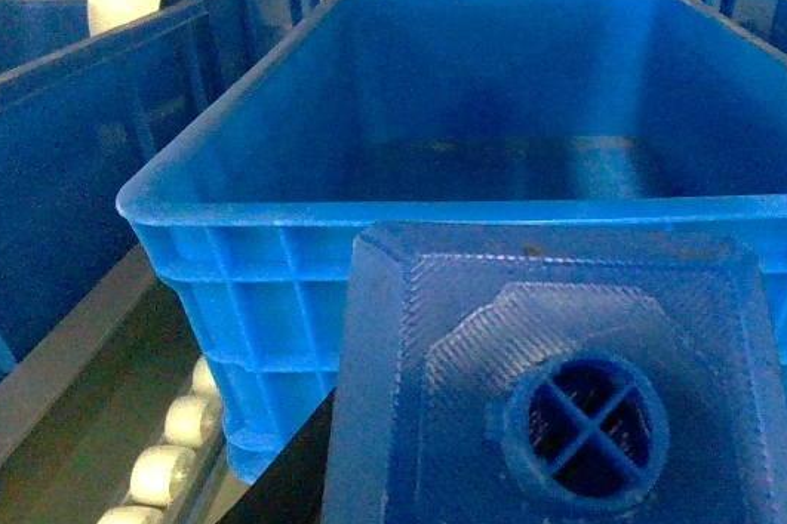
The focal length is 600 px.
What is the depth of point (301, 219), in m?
0.203
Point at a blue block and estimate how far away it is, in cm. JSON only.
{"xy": [562, 395], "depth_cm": 6.0}
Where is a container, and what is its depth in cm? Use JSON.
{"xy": [641, 111], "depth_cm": 59.3}
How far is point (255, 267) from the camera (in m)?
0.220
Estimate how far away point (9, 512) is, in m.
0.293
